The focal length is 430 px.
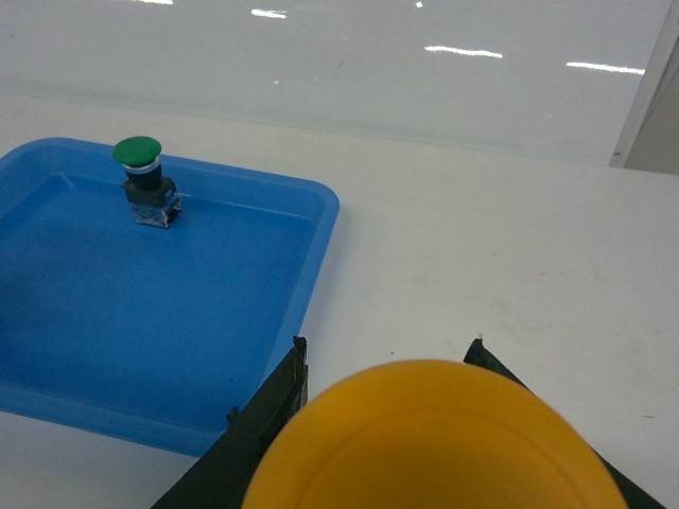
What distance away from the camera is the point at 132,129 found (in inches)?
20.13

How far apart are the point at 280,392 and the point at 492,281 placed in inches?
13.05

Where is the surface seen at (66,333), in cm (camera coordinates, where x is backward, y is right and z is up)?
(-30.9, -20.7, -5.0)

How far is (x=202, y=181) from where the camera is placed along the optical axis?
0.409 m

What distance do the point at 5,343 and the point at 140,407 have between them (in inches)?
4.67

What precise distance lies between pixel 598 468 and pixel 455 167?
0.472 m

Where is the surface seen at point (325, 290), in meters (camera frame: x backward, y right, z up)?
(-0.356, -0.020, -0.021)

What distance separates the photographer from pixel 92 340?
30.6 cm

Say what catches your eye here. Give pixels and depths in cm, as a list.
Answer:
- green button (144, 180): 35.2 cm
- yellow button (435, 444): 6.2 cm

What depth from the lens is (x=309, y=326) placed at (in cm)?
32.9

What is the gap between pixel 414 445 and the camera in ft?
0.203

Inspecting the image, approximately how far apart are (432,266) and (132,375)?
254mm

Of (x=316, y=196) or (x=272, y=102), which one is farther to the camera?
(x=272, y=102)

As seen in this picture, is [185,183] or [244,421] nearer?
[244,421]

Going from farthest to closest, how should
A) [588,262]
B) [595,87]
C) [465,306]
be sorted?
[595,87] > [588,262] > [465,306]

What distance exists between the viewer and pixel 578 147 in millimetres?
541

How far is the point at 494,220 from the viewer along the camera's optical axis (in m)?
0.440

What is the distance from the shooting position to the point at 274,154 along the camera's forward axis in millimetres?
494
